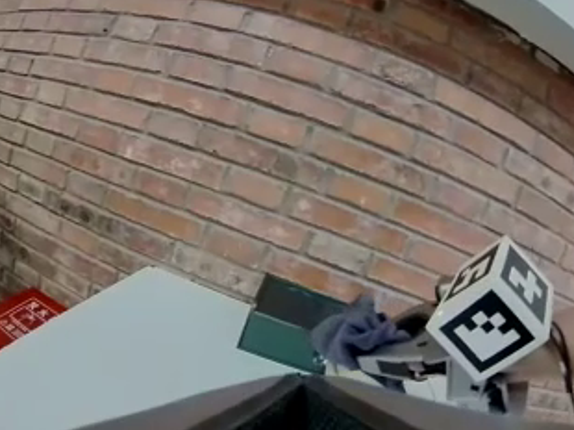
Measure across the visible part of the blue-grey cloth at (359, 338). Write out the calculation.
Actual span ≈ 5.1 cm
Opposite edges: (343, 312), (369, 353)
Apparent span = sqrt((369 - 343)^2 + (353 - 312)^2) = 49 px
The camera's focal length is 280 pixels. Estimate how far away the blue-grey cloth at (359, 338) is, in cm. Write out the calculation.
Depth = focal length * actual span / apparent span = 280 * 5.1 / 49 = 29.1 cm
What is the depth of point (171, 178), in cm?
50.7
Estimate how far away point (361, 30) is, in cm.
43.7
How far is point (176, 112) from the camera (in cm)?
48.4
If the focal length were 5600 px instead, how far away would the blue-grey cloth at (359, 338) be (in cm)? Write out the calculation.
Depth = focal length * actual span / apparent span = 5600 * 5.1 / 49 = 582.9 cm
